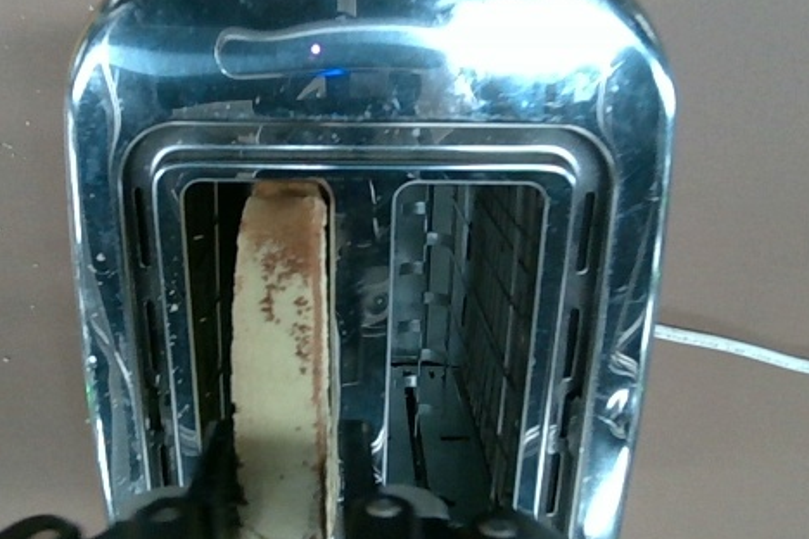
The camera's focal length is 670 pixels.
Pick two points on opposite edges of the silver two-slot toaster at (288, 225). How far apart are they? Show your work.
Real size ≈ 14.7 cm
Opposite edges: (71, 206), (658, 258)
Size in the image = √((658 - 71)² + (258 - 206)²) = 589 px
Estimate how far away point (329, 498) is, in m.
0.143
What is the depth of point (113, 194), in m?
0.164
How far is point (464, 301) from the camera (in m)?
0.339
